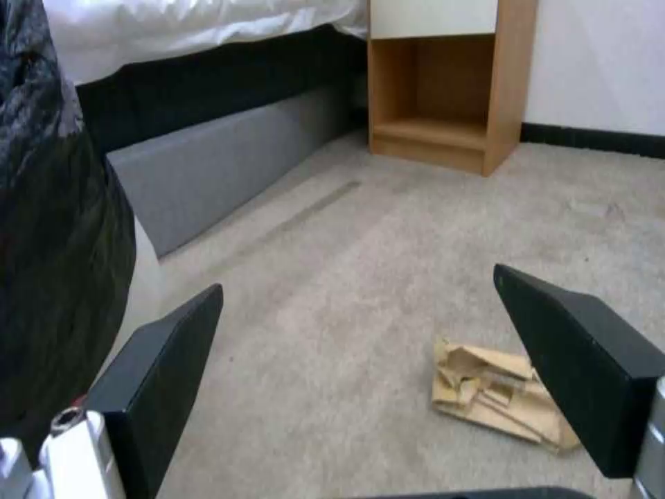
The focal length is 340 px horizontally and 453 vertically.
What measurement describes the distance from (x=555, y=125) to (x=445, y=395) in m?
0.97

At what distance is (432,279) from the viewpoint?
0.60m

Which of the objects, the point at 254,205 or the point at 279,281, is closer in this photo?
the point at 279,281

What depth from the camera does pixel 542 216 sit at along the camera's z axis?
73.8 centimetres

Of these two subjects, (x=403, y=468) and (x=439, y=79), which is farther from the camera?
(x=439, y=79)

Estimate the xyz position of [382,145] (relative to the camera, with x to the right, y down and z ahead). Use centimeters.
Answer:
(16.7, -25.0, 113.3)

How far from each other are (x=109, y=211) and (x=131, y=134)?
1.653 feet

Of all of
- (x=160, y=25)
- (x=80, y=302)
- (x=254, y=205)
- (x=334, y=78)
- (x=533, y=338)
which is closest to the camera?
(x=533, y=338)

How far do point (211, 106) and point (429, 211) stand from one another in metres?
0.54

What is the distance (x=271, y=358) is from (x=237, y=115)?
20.90 inches

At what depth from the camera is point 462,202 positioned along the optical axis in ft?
2.71

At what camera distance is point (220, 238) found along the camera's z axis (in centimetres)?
78.3

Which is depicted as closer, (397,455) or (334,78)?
(397,455)

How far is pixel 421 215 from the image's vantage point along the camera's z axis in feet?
2.58

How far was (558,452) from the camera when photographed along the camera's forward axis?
35.0cm

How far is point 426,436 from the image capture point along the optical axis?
379mm

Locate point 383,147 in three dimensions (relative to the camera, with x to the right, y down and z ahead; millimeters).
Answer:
(171, -245, 1133)

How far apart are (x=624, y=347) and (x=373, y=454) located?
329mm

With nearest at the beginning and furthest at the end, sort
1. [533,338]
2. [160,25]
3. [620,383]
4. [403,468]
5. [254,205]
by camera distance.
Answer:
[620,383], [533,338], [403,468], [160,25], [254,205]

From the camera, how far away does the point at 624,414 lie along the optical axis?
74mm

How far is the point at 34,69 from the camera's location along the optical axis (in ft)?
0.66

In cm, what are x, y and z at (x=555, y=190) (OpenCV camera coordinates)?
(55.0, -10.3, 83.4)

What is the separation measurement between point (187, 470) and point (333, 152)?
3.121 feet
